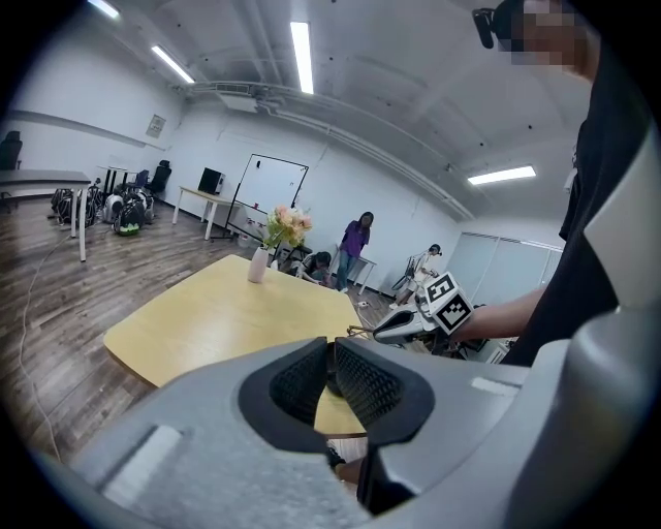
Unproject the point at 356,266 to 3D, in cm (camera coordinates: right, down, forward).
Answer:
(65.8, 9.8, 376.9)

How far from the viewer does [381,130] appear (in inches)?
102.05

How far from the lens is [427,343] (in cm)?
27.3

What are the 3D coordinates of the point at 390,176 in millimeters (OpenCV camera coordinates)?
(1458, -2061, 3312)

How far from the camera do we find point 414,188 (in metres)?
3.366

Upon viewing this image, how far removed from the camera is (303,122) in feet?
8.470

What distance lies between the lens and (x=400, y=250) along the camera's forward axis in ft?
11.890

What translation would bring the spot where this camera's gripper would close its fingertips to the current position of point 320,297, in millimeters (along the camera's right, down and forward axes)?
(-49, 101, 564)

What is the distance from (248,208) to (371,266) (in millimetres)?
3245

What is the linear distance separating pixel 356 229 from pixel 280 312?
259.4 centimetres

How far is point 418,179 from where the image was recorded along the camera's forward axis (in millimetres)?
2886

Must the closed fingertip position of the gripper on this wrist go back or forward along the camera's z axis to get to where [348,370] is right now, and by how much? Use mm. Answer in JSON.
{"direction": "back", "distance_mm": 21}

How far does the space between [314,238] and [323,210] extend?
2.214ft

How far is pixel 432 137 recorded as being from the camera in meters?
2.253

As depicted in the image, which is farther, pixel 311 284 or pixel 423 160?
pixel 423 160

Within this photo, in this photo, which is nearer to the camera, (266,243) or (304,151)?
(266,243)

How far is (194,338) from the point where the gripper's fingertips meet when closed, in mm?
330

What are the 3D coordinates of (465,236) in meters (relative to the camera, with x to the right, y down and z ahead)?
(3.439, -0.662, 3.199)

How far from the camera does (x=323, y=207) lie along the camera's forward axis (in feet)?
11.244

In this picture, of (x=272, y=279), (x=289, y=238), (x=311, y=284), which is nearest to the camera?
(x=289, y=238)

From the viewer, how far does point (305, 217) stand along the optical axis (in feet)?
1.709

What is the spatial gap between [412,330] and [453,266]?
13.725ft

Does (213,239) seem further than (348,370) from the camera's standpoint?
Yes

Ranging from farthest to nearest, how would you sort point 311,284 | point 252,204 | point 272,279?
point 252,204 > point 311,284 > point 272,279

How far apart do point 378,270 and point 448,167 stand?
8.742 feet

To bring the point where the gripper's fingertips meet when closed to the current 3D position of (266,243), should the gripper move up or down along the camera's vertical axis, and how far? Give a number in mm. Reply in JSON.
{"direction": "up", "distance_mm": 119}

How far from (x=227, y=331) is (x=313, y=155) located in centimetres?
390.0
